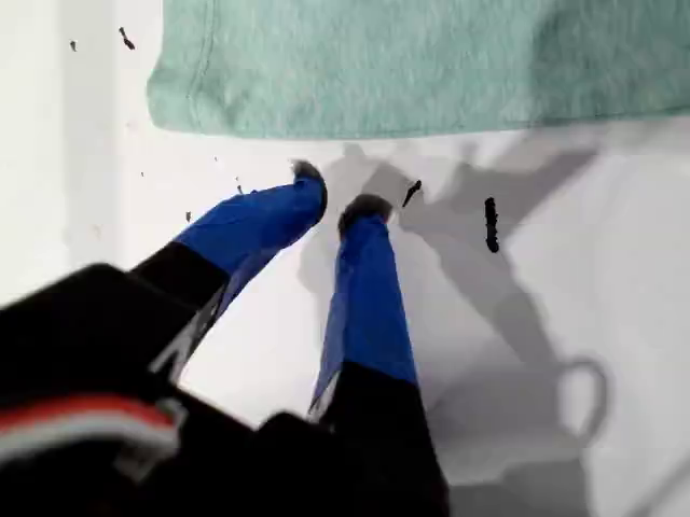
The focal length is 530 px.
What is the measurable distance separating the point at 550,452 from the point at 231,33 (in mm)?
152

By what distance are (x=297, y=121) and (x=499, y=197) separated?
6.0 cm

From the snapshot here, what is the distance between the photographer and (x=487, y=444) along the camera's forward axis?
0.164m

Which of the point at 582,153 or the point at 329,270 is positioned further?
the point at 329,270

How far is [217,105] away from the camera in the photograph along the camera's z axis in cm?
16.0

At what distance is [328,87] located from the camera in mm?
143

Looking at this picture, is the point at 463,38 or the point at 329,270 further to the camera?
the point at 329,270

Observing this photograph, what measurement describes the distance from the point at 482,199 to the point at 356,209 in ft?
0.122

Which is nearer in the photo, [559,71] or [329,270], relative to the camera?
[559,71]

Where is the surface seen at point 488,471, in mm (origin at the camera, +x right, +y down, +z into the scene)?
(46, 67, 167)

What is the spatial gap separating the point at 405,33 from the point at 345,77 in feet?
0.063

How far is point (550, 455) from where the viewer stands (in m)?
0.155

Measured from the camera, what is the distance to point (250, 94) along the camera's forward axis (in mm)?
155

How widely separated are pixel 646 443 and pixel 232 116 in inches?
5.80

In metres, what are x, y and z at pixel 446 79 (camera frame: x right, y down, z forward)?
(0.026, -0.044, 0.129)

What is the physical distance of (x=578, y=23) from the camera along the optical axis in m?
0.114

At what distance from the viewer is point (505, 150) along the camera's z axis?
0.434 feet

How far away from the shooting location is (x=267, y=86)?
151mm

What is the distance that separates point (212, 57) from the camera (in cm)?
15.6

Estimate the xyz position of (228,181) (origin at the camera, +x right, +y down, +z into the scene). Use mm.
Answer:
(-38, -26, 175)
